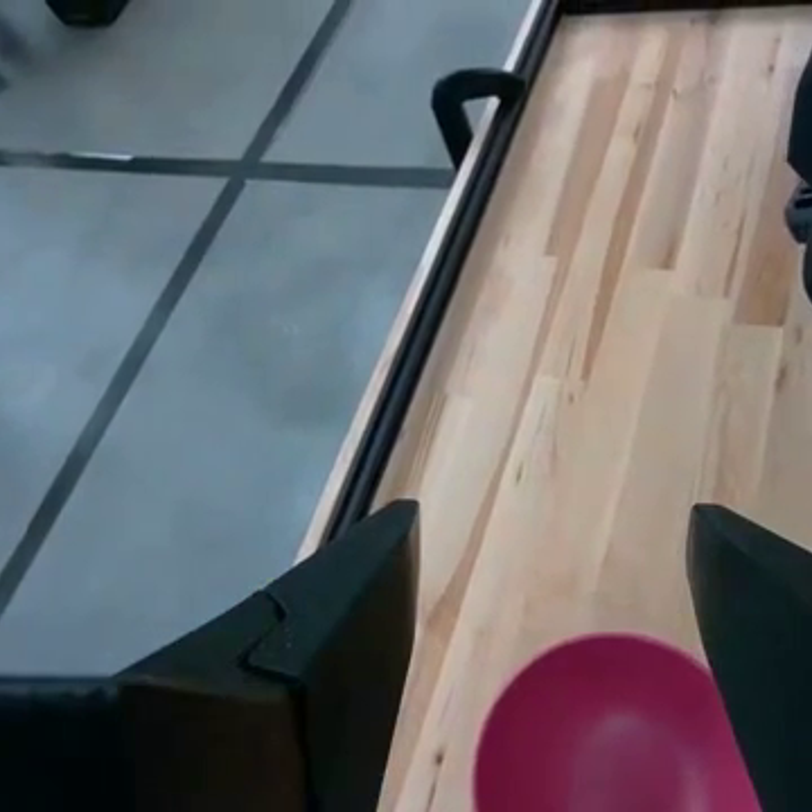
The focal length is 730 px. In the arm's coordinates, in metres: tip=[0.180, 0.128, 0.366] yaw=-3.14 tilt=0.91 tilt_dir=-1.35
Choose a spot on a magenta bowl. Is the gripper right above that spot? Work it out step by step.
Magenta bowl: pixel (614, 727)
Spot straight below the gripper: (695, 758)
Gap right in the picture ≈ -0.043 m
Gap up in the picture ≈ 0.017 m
Picture right, in the arm's axes = (cos(yaw), sin(yaw)) = (cos(-3.14), sin(-3.14)) = (-1.000, -0.002)
Picture up, in the arm's axes = (-sin(yaw), cos(yaw)) = (0.002, -1.000)
Move = gap right × picture right + gap up × picture up = -0.043 × (-1.000, -0.002) + 0.017 × (0.002, -1.000) = (0.043, -0.017) m
Goal = tip + move = (0.180, 0.128) + (0.043, -0.017) = (0.223, 0.111) m
Length of the move = √(0.043² + (-0.017)²) = 0.046 m
Lined up (within 0.02 m)? 0.046 ≥ 0.02, so no
